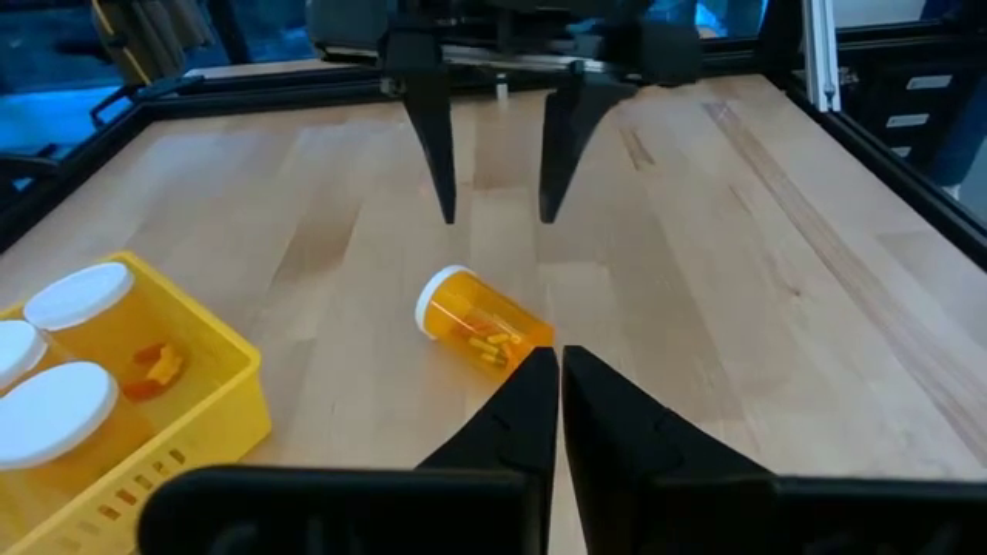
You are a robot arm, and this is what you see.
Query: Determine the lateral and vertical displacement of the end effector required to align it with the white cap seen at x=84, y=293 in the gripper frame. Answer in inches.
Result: 8.5 to the left, 1.3 down
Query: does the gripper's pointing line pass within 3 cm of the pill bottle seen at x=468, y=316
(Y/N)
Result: N
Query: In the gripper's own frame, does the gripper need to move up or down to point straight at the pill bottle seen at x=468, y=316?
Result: down
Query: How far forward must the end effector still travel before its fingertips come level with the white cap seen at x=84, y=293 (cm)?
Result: 13.2
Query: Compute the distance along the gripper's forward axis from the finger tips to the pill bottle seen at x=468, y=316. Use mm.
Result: 155
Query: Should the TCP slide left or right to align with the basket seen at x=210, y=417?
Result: left
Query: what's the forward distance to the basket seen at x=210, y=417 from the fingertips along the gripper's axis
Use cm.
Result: 8.3
